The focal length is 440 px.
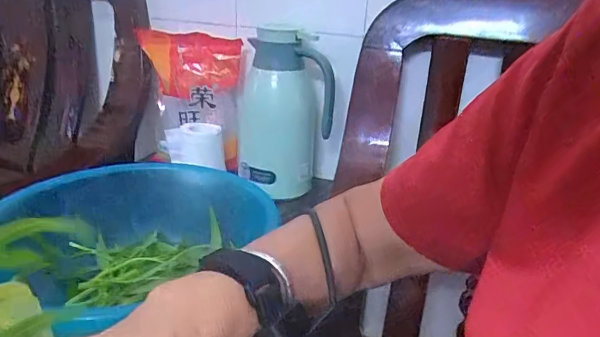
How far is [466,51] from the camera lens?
2.349ft

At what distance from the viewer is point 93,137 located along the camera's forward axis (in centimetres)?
97.2

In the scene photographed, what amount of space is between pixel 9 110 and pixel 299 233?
0.990 meters

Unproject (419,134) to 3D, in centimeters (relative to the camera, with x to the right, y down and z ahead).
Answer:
(20.5, -5.8, 75.7)

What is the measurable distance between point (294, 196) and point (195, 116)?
264mm

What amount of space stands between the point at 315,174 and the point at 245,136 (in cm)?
15.9

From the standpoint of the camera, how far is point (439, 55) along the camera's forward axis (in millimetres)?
724

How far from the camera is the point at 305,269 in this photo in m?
0.326

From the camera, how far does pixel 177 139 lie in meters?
0.892

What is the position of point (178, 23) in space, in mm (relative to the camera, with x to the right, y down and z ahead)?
(-263, -315, 962)

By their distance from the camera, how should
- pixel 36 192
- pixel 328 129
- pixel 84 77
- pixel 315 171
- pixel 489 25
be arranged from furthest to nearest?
1. pixel 84 77
2. pixel 315 171
3. pixel 328 129
4. pixel 489 25
5. pixel 36 192

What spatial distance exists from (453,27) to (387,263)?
1.651 feet

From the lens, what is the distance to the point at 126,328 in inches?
8.61

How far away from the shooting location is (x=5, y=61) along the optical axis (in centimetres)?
107.2

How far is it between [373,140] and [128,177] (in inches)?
15.48

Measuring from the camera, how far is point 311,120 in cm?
85.8

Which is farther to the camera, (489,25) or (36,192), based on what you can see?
(489,25)

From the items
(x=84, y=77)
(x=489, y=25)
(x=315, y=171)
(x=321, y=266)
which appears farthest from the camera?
(x=84, y=77)

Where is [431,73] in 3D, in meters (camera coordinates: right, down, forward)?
(0.216, -0.156, 0.733)

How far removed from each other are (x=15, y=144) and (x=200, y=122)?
21.73 inches

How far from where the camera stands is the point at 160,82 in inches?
32.76

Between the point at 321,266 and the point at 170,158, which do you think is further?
the point at 170,158
